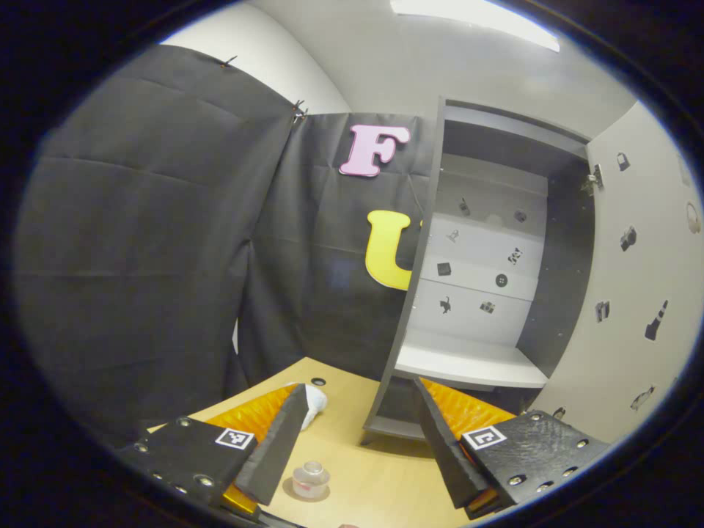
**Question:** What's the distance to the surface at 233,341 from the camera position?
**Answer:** 1064 millimeters

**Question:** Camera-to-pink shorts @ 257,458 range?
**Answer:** I don't see any pink shorts in this image.

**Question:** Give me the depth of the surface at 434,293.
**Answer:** 673 millimeters

